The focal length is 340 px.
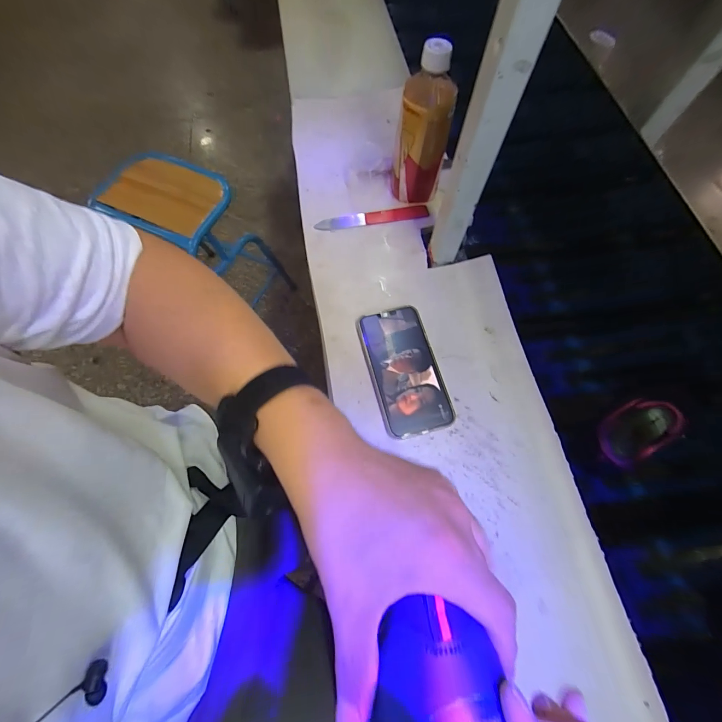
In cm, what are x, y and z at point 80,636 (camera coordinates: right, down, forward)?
(-18.9, 18.5, 23.0)

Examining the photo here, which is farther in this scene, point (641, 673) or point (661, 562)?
point (661, 562)

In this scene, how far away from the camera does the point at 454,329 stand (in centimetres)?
45.0

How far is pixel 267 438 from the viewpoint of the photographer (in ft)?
0.679

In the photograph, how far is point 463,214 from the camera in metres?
0.399

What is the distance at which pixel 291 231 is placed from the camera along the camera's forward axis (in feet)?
4.435

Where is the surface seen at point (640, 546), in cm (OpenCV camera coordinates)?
(34.3, 22.7, 42.0)

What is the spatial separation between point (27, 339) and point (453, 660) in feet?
1.021

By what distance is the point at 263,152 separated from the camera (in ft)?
5.178

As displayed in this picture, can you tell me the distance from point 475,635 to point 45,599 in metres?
0.251

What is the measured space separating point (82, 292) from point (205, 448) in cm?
28.4

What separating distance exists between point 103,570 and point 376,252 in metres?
0.444

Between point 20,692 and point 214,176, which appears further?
point 214,176

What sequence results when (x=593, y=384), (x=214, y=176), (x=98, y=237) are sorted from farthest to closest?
(x=214, y=176) > (x=593, y=384) > (x=98, y=237)

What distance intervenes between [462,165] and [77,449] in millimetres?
412

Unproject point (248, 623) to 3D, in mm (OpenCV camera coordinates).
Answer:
(-146, 339, 443)

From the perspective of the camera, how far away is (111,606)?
256mm

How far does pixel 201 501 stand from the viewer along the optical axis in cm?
39.1

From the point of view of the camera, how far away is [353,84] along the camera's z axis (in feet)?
2.108

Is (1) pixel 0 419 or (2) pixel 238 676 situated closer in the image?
(1) pixel 0 419

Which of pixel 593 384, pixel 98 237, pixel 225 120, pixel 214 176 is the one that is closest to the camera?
pixel 98 237

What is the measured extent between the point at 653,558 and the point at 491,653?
397mm

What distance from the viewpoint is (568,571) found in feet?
1.140
